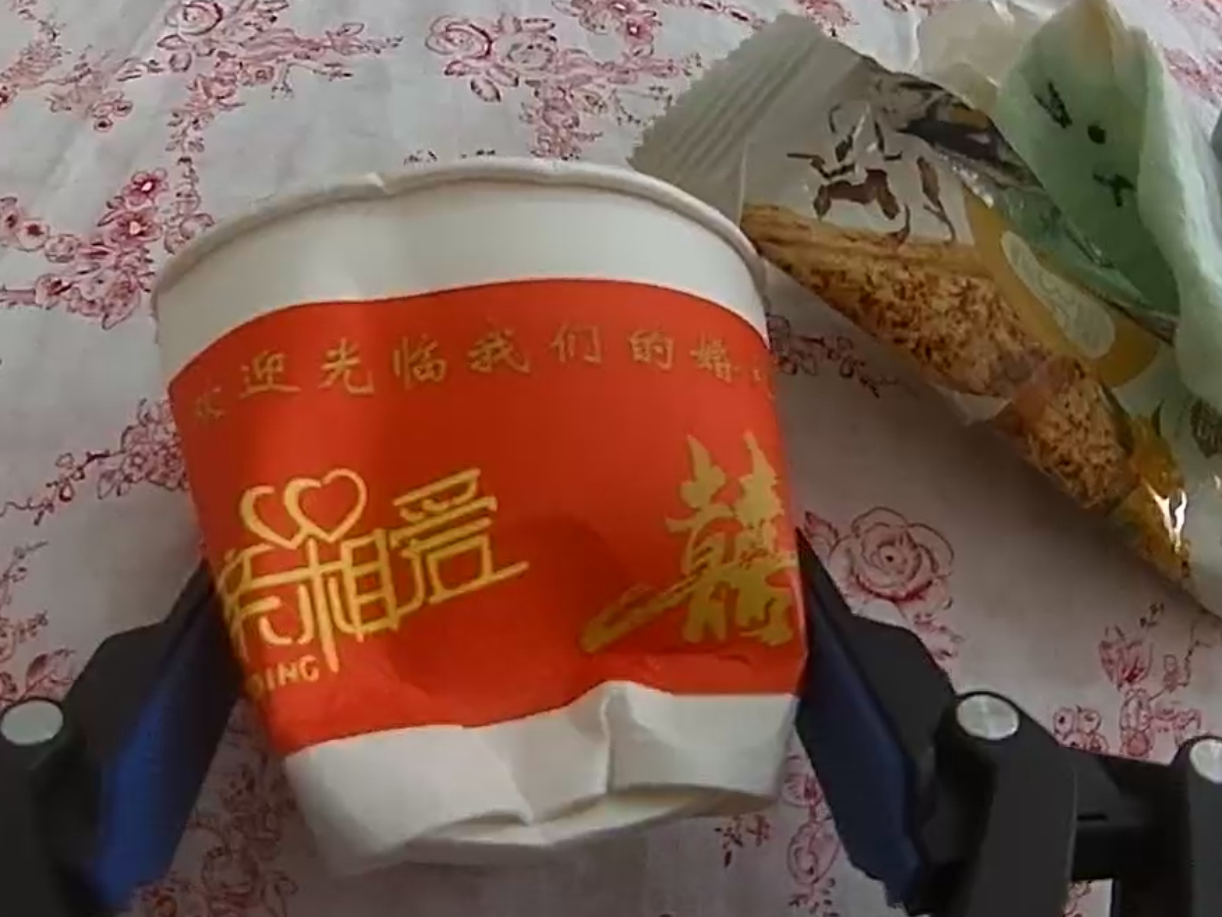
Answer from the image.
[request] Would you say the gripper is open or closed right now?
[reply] It is closed around the cup, with the cup keeping its fingers apart.
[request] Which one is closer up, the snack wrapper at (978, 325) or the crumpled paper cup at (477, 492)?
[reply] the crumpled paper cup
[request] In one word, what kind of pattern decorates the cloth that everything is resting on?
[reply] Floral
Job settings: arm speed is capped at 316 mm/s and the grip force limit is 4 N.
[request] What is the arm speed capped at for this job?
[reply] 316 mm/s
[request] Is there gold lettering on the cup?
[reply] Yes, there is gold lettering on the cup's red band.
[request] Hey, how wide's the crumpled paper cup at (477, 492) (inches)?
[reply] about 2.6 inches
